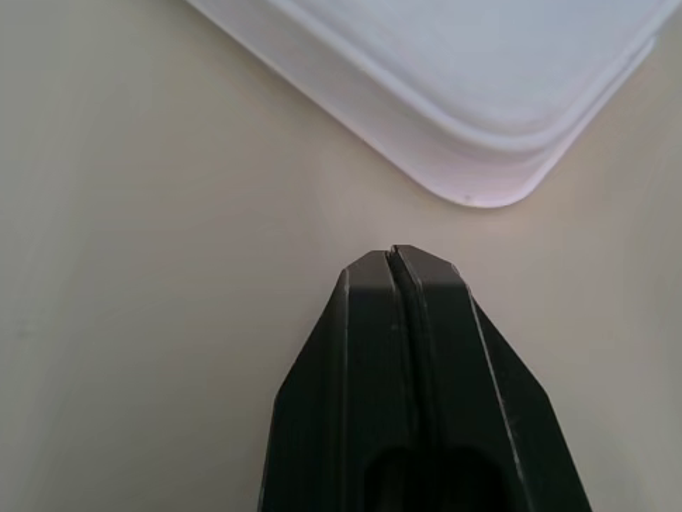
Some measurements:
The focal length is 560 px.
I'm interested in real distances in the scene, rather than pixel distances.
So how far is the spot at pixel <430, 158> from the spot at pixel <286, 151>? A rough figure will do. 3cm
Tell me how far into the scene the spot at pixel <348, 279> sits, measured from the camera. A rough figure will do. 8cm
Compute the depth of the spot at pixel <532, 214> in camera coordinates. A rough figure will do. 11cm
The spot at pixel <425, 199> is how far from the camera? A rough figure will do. 11cm
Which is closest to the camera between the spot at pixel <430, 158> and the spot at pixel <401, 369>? the spot at pixel <401, 369>
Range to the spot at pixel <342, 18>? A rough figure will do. 10cm
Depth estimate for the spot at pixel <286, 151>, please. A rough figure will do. 12cm
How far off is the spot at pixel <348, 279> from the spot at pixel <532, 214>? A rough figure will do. 5cm
